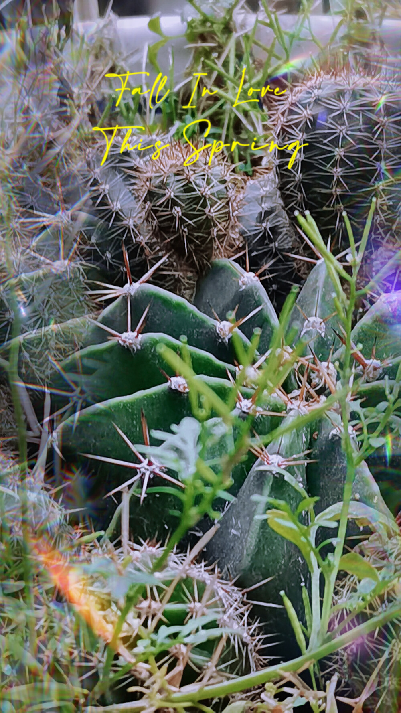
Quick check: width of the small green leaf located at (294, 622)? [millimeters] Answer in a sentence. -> The breadth of the small green leaf located at (294, 622) is about 2 mm.
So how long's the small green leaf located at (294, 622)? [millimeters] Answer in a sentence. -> The real-world length of the small green leaf located at (294, 622) comes to approximately 16 mm.
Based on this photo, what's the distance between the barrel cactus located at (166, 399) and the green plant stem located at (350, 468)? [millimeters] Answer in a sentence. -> In the real scene, the barrel cactus located at (166, 399) and the green plant stem located at (350, 468) are separated by 84 mm, point to point.
